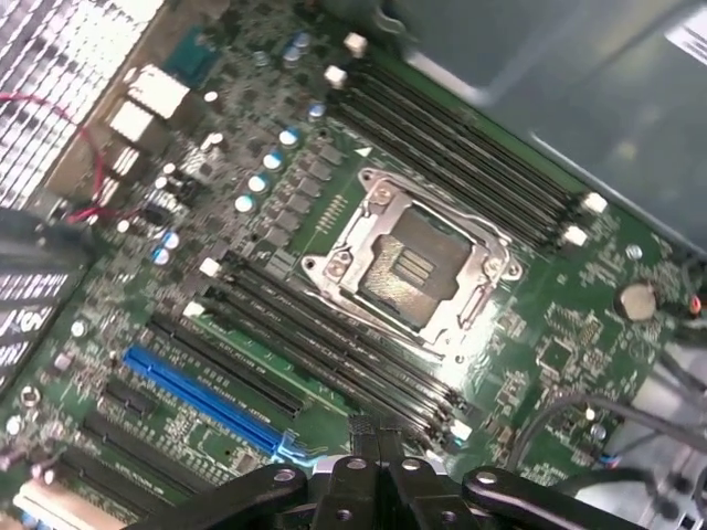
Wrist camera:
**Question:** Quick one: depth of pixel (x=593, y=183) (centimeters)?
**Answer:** 23.5

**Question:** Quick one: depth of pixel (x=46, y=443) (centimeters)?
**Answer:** 22.2

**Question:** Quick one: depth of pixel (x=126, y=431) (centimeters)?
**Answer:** 22.4

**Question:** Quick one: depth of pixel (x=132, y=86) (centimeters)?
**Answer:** 19.9

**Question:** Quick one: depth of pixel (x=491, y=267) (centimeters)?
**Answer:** 23.1

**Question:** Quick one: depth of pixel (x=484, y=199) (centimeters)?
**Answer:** 23.5

